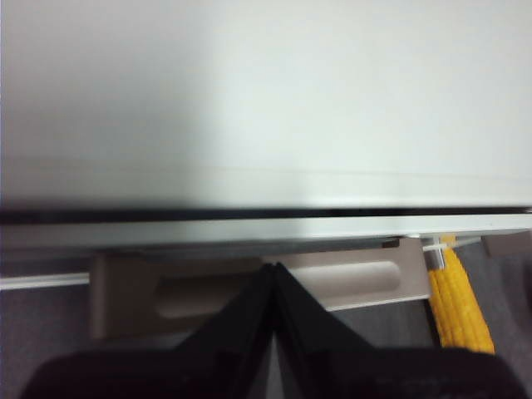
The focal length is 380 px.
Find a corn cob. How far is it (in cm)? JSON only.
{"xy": [459, 302], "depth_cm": 36.9}
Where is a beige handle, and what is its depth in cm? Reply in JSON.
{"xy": [218, 298], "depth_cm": 13.5}
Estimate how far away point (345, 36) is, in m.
0.161
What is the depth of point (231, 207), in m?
0.125
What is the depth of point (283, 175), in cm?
13.4
